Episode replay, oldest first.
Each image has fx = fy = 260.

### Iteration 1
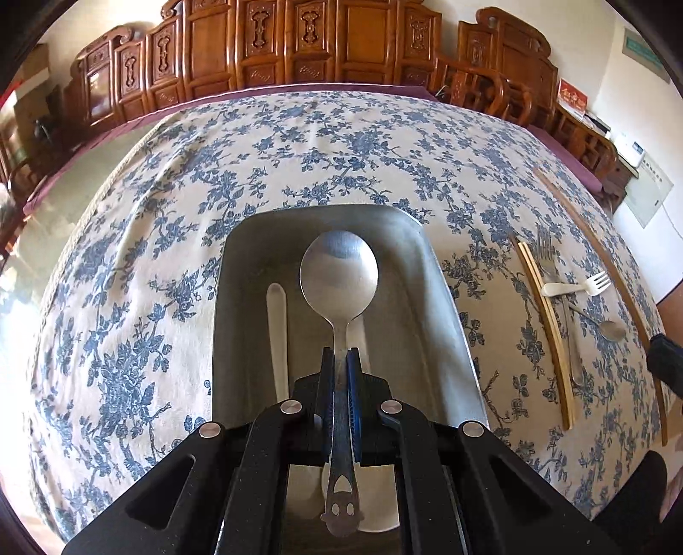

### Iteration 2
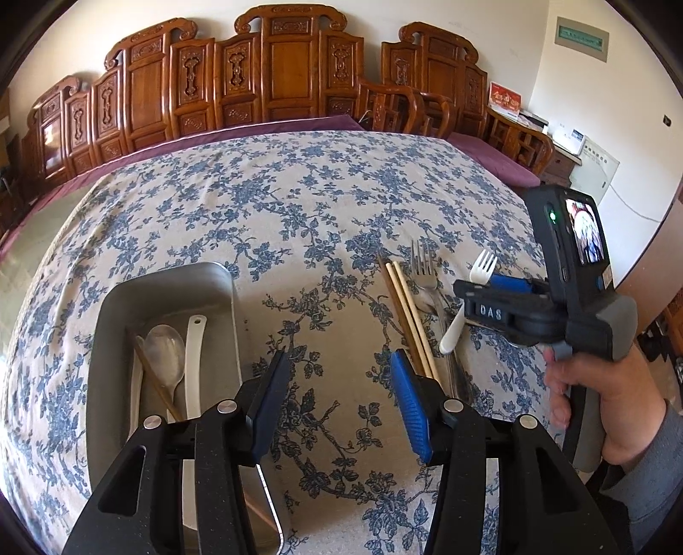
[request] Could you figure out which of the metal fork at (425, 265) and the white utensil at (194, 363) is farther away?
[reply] the metal fork
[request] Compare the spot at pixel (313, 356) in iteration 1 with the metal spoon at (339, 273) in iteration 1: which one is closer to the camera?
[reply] the metal spoon at (339, 273) in iteration 1
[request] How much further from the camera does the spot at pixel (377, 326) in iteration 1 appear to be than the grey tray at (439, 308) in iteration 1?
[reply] 3.4 centimetres
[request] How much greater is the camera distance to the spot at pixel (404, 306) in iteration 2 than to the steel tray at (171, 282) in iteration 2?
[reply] 5.4 centimetres
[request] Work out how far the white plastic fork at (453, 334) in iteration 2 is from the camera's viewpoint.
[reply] 21.6 centimetres
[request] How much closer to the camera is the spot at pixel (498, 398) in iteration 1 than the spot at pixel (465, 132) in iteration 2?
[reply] 106.1 centimetres
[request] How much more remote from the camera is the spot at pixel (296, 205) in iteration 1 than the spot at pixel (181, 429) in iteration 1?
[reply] 11.1 centimetres
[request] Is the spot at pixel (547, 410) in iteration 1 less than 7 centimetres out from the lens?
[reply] no
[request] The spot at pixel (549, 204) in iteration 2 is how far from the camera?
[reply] 12.9 centimetres
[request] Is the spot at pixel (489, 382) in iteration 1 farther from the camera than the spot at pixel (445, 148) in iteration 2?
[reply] no
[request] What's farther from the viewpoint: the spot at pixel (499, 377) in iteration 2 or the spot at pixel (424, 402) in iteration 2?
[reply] the spot at pixel (499, 377) in iteration 2
